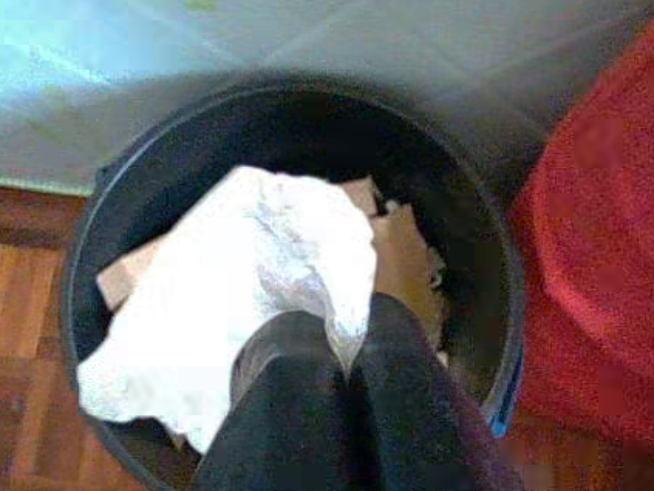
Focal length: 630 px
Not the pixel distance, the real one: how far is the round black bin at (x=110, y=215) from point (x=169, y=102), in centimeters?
About 11.0 cm
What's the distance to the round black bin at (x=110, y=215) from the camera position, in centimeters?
About 43.7 cm
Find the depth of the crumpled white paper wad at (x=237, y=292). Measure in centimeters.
About 11.4 cm
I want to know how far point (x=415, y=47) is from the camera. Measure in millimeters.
About 396 mm
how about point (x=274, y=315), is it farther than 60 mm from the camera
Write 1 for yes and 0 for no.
1
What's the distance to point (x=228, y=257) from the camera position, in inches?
About 4.4 in
